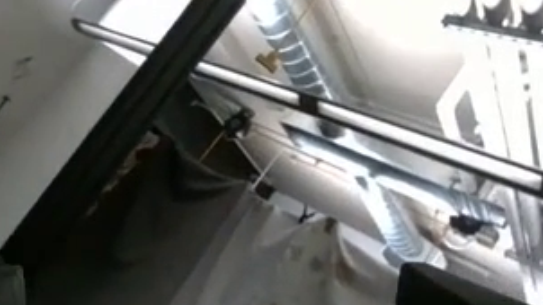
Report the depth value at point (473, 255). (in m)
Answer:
4.693
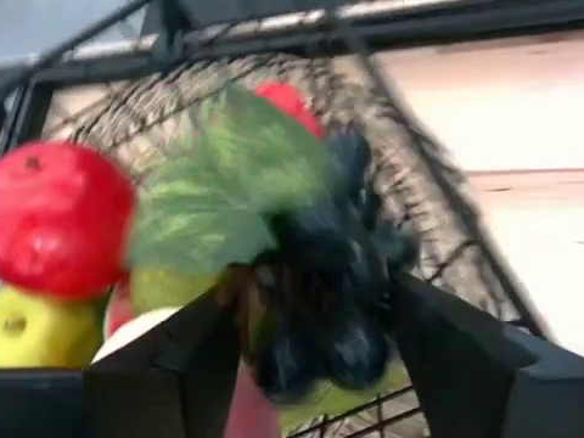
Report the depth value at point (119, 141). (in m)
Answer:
0.330
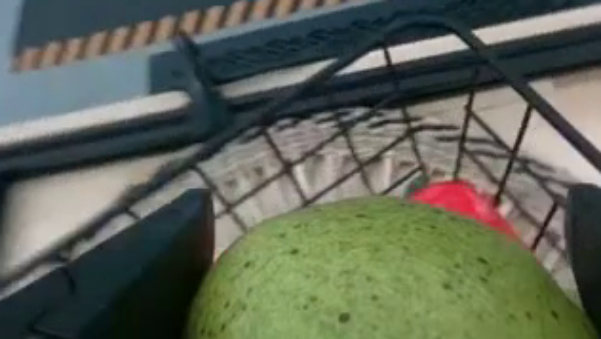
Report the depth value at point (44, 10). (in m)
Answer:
1.714
